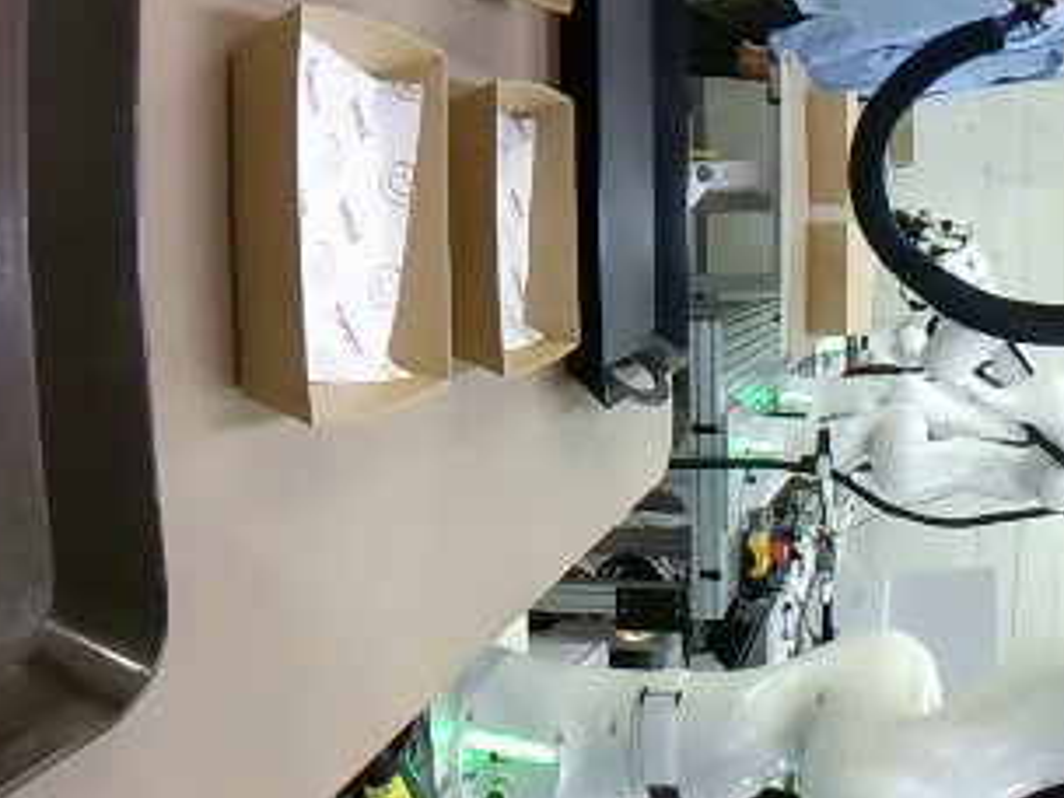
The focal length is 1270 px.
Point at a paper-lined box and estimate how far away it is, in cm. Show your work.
Location: (397, 64)
Opposite edges: (337, 11), (344, 421)
Size in the image = sqrt((344 - 337)^2 + (421 - 11)^2) = 410 px
Real size: about 15.8 cm
Distance = focal length * real size / size in the image = 1270 * 15.8 / 410 = 48.9 cm
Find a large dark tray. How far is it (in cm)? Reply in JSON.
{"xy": [621, 29], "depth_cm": 84.7}
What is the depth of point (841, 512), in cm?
328.2
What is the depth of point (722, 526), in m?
2.60
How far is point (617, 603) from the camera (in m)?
2.68
